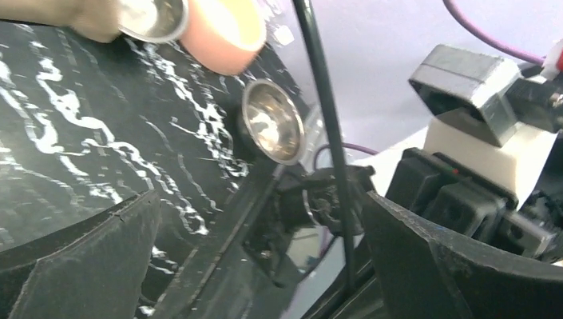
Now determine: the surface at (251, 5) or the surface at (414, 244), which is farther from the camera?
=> the surface at (251, 5)
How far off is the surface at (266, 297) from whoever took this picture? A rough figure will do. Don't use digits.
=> forty-four centimetres
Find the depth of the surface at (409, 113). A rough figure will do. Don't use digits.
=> sixty-seven centimetres
